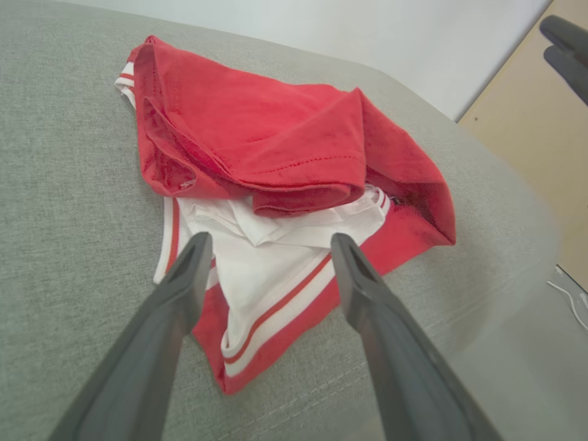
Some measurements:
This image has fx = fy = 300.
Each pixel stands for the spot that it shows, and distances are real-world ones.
What's the length of the vector from point column 301, row 358 to point column 272, row 393?
Answer:
23 millimetres
Give me the depth of point column 301, row 358.
Answer:
147 millimetres
Who is nearer to the camera, point column 137, row 368 or point column 247, row 138?
Answer:
point column 137, row 368
